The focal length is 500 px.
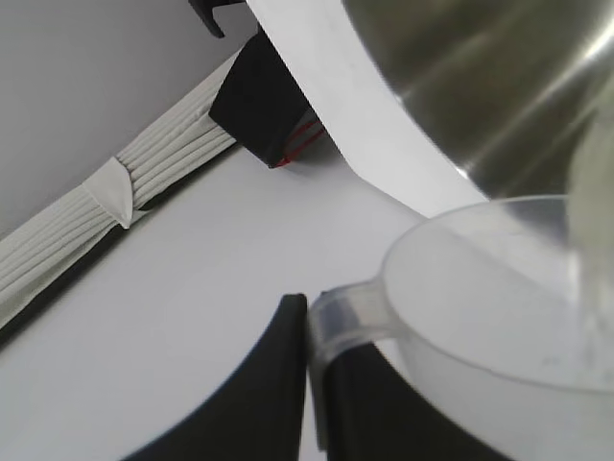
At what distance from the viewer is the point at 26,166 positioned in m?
0.703

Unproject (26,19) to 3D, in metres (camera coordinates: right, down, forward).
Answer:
(-0.358, -0.247, 0.624)

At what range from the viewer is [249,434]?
2.61 inches

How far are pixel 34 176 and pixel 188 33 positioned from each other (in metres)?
0.302

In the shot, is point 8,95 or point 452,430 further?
point 8,95

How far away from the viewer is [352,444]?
0.210 ft

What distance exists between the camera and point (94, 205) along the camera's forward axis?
0.674 meters

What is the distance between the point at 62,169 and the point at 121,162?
98mm

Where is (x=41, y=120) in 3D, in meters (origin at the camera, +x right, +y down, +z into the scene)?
(-0.372, -0.133, 0.685)

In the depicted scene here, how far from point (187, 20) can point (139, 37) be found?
0.241 feet

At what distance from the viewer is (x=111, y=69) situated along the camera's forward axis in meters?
0.701

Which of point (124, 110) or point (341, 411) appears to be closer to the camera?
point (341, 411)

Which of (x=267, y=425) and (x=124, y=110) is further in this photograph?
(x=124, y=110)

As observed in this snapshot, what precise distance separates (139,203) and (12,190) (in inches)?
7.59

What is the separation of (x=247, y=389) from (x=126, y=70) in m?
0.721

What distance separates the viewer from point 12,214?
724 millimetres

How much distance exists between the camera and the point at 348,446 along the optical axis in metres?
0.064

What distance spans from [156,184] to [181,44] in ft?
0.713

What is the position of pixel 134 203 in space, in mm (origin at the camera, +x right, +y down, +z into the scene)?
(-242, -20, 675)

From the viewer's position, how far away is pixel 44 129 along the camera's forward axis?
69.2 centimetres

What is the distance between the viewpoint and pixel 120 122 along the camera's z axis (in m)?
0.739
